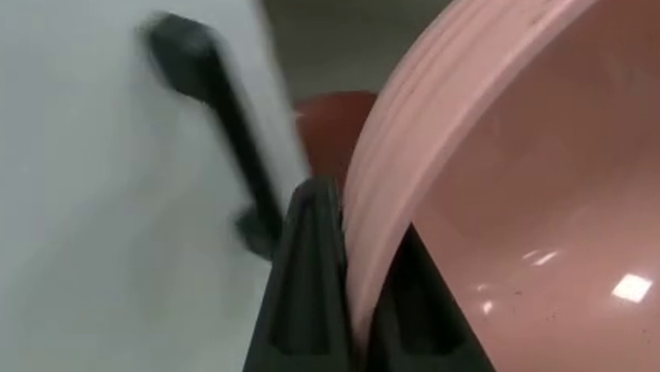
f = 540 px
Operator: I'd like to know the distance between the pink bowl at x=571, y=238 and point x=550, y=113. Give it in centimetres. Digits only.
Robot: 4.3
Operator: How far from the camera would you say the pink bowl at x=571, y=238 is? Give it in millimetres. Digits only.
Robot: 165
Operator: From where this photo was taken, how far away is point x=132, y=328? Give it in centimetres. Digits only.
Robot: 16.9
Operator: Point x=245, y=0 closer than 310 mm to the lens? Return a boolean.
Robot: true
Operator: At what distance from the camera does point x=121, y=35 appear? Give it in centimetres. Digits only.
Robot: 13.7
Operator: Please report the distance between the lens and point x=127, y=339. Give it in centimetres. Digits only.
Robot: 16.9
